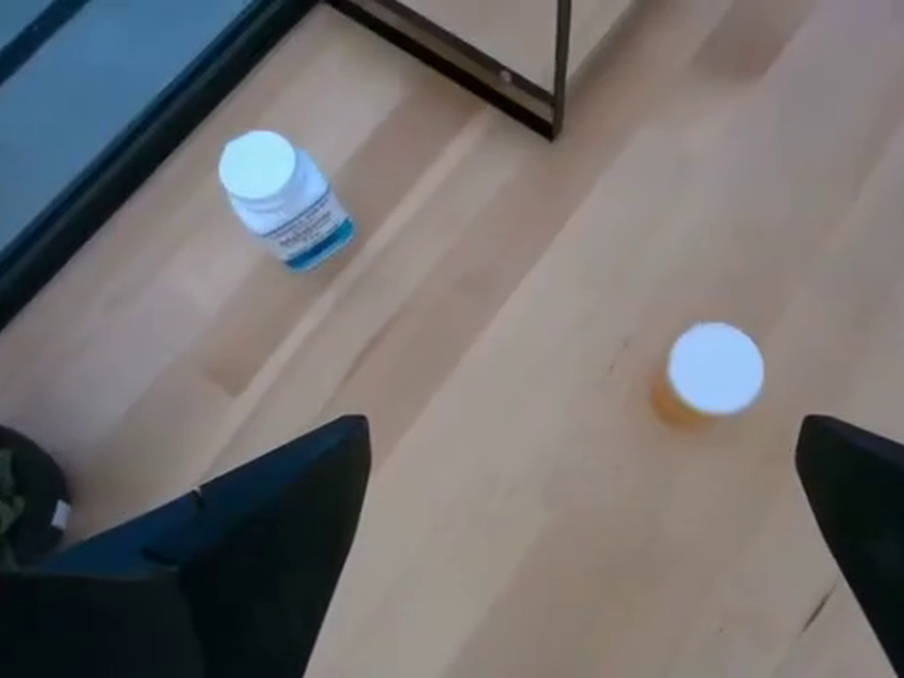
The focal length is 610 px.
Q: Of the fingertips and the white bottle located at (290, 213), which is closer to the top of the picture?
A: the white bottle located at (290, 213)
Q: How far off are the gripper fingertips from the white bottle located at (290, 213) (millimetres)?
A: 266
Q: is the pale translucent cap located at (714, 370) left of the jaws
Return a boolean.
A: false
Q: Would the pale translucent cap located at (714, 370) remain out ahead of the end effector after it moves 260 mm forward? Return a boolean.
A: false
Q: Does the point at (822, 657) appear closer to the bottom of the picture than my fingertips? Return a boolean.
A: true
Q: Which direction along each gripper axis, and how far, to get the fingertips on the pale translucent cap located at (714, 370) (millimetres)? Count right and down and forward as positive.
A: (80, 56, 174)
